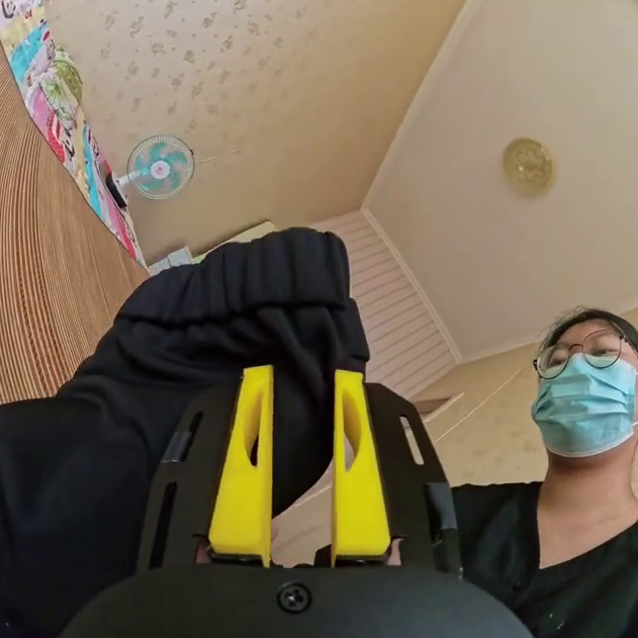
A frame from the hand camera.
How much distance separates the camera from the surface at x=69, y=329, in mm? 445 millimetres
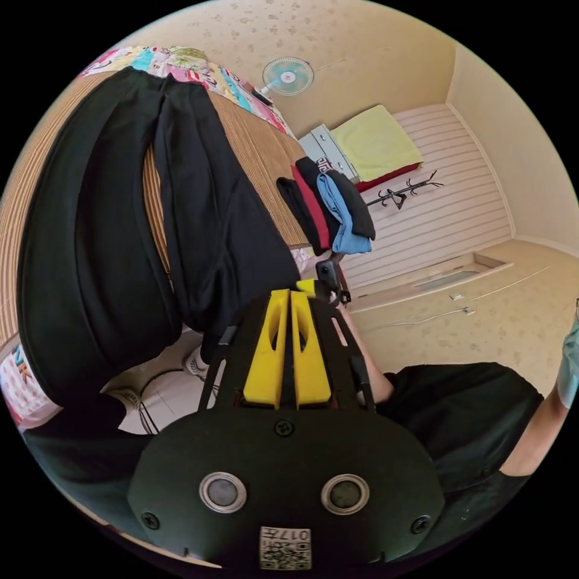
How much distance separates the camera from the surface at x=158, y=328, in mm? 202 millimetres
